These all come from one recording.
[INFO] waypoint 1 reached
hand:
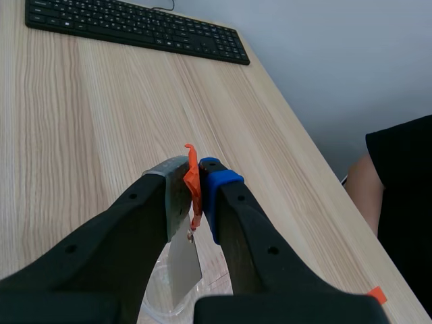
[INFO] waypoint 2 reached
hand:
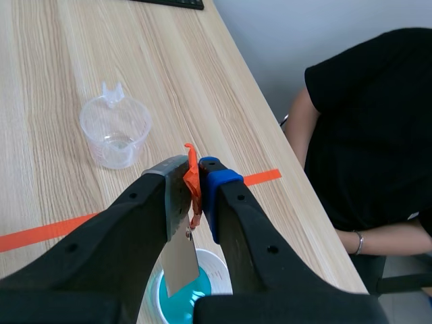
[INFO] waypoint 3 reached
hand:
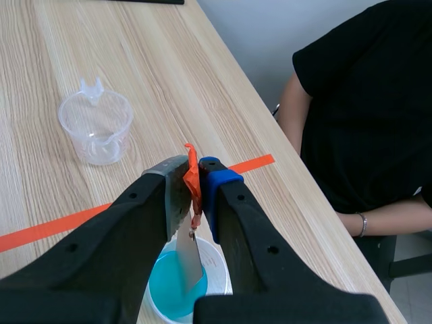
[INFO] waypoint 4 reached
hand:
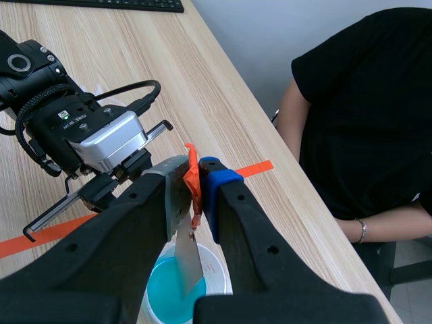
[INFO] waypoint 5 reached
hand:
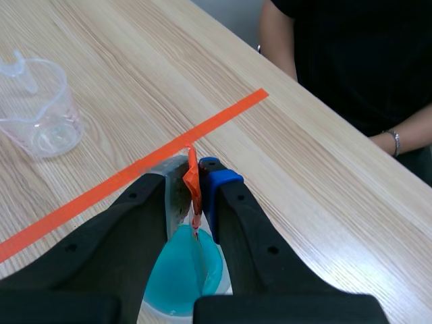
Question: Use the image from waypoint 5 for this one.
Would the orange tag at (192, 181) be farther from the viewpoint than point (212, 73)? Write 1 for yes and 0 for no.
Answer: 0

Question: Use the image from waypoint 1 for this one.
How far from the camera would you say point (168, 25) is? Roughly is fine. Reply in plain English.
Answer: It's 0.53 m away.

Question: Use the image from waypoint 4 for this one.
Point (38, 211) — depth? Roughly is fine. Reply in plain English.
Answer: Roughly 0.36 m.

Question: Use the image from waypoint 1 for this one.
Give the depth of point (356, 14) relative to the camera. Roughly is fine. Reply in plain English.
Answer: About 0.60 m.

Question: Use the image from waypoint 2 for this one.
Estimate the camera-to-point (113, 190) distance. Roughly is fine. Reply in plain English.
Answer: 0.40 m, roughly.

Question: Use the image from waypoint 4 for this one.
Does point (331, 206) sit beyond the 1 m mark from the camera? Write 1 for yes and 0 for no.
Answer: 0

